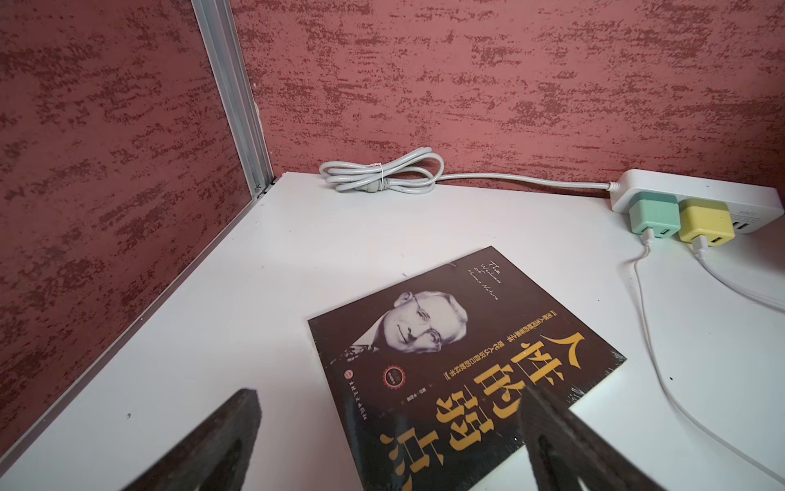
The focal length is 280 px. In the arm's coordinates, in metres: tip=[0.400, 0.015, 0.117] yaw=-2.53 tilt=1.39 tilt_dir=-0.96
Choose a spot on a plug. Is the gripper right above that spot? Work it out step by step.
Plug: at (704, 215)
Where the gripper would land: (385, 486)
Offset right in the image ≈ 0.373 m
Offset up in the image ≈ 0.229 m
Image right, in the arm's axes = (cos(yaw), sin(yaw)) = (cos(-2.53), sin(-2.53)) = (-0.819, -0.574)
Image up, in the arm's axes = (-sin(yaw), cos(yaw)) = (0.574, -0.819)
Move = offset right × image right + offset up × image up = 0.373 × (-0.819, -0.574) + 0.229 × (0.574, -0.819) = (-0.174, -0.402) m
New position = tip + move = (0.400, 0.015) + (-0.174, -0.402) = (0.226, -0.387) m
Distance to move = √((-0.174)² + (-0.402)²) = 0.438 m
Lined up (within 0.02 m)? 0.438 ≥ 0.02, so no
